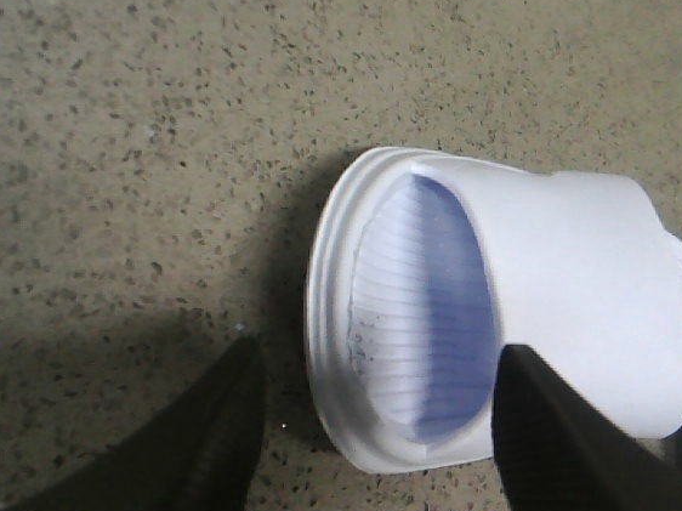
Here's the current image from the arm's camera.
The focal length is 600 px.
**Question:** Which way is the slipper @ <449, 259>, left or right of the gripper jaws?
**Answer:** right

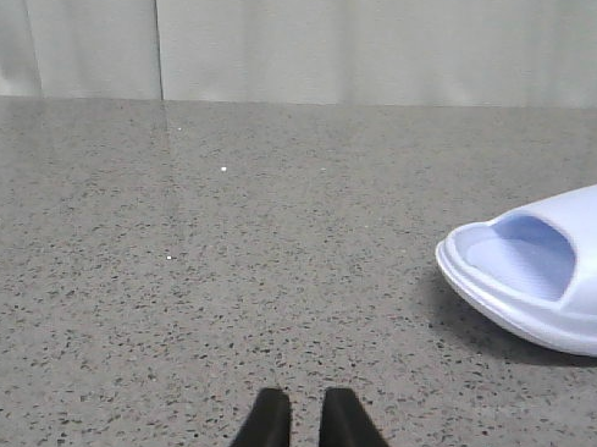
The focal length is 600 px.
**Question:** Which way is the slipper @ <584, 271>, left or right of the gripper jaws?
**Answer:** right

